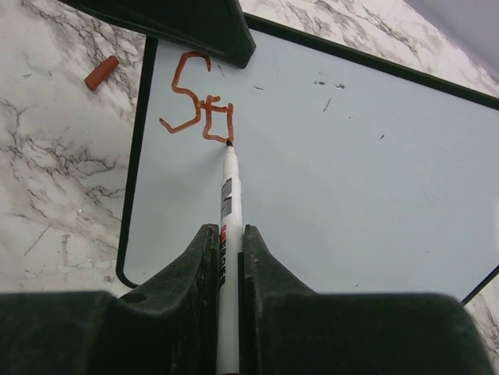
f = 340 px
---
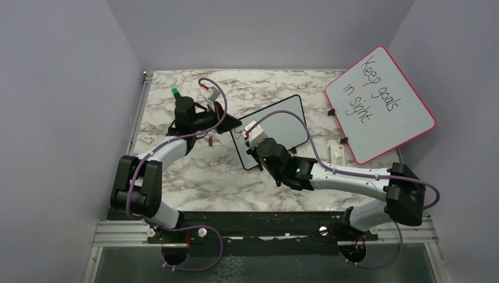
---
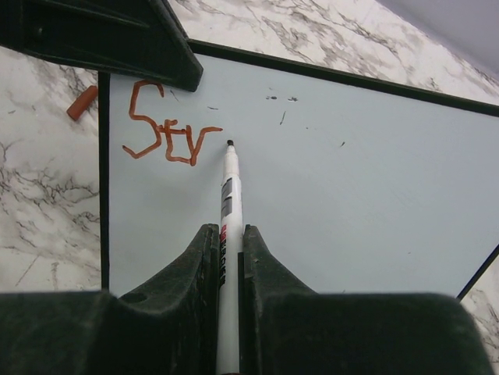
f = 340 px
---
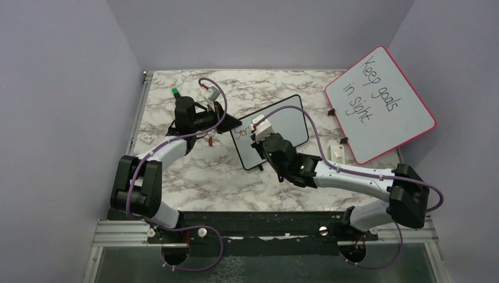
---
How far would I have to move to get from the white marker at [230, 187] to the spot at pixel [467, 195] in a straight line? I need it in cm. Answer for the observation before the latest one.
17.3 cm
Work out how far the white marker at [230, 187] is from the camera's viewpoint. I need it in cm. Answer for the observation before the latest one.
16.0 cm
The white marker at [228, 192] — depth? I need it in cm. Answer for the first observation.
16.0 cm
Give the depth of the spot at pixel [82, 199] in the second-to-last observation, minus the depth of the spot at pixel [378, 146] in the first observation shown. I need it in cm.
10.8 cm
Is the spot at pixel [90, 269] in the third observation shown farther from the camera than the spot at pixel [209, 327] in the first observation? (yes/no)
yes
